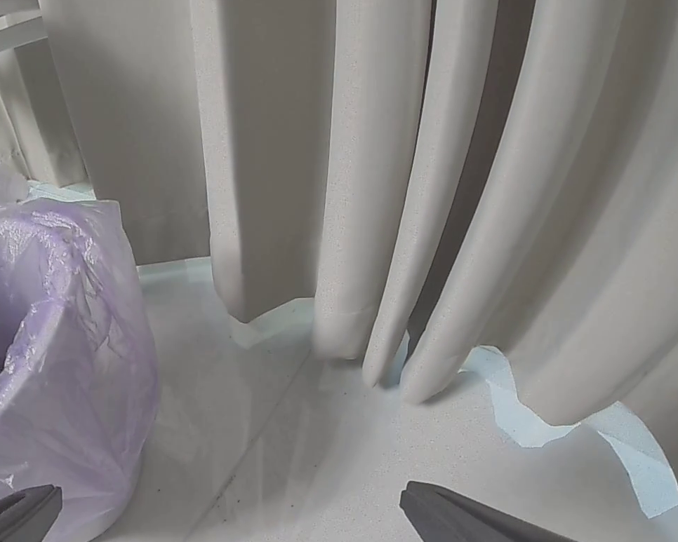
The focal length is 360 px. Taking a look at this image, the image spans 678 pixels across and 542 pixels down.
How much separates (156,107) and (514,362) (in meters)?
0.51

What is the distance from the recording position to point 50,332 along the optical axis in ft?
0.44

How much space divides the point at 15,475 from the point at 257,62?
0.995 ft

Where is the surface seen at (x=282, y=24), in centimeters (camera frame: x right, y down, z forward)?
(-3.1, -18.6, 24.6)

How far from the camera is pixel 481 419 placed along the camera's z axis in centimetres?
41.1

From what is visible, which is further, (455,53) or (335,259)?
(335,259)

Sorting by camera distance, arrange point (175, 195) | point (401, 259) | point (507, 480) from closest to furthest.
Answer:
point (401, 259)
point (507, 480)
point (175, 195)

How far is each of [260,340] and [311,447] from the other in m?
0.15

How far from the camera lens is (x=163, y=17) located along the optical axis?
0.984 ft

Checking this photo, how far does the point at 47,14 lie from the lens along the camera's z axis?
0.814 ft

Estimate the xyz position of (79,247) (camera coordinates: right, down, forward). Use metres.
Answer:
(-0.155, -0.018, 0.182)

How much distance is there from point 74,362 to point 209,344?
0.957ft

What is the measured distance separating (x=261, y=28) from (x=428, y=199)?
0.17 metres

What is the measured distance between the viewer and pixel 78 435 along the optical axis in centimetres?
13.1

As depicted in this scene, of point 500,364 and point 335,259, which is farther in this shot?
point 500,364

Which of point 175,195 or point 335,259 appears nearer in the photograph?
point 335,259

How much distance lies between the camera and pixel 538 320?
1.280 feet

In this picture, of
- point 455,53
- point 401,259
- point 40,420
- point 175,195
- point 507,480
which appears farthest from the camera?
point 175,195

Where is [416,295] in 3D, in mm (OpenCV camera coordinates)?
(63, 19, 299)

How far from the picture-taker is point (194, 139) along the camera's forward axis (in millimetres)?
396

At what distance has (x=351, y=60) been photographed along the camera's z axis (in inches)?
8.58

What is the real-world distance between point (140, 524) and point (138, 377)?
206mm

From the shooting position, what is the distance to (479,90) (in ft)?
0.65
